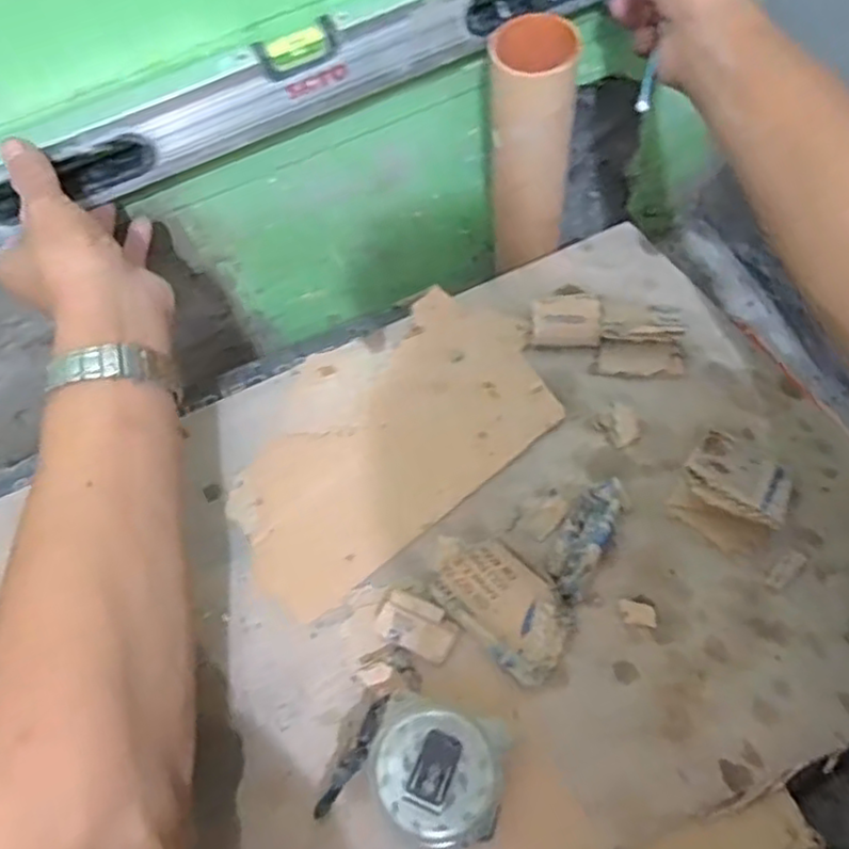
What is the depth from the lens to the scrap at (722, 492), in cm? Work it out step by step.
Edges: (689, 455), (784, 524)
Real size across the line of sight ≈ 6.7 cm
Size in pixels = √((784 − 689)² + (524 − 455)²) = 117 px
Focal length ≈ 700 px
Distance from the camera = focal length × real size ÷ size in pixels = 700 × 6.7 ÷ 117 = 40.1 cm
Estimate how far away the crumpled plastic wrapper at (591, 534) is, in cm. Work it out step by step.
Edges: (617, 479), (556, 587)
Real size across the line of sight ≈ 7.1 cm
Size in pixels = √((617 − 556)² + (587 − 479)²) = 124 px
Distance from the camera = focal length × real size ÷ size in pixels = 700 × 7.1 ÷ 124 = 40.1 cm
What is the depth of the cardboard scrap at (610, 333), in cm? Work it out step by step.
Edges: (531, 317), (683, 356)
Real size across the line of sight ≈ 10.5 cm
Size in pixels = √((683 − 531)² + (356 − 317)²) = 157 px
Distance from the camera = focal length × real size ÷ size in pixels = 700 × 10.5 ÷ 157 = 46.8 cm
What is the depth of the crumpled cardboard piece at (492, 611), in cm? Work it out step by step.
Edges: (439, 539), (560, 662)
Real size across the line of sight ≈ 9.5 cm
Size in pixels = √((560 − 439)² + (662 − 539)²) = 173 px
Distance from the camera = focal length × real size ÷ size in pixels = 700 × 9.5 ÷ 173 = 38.4 cm
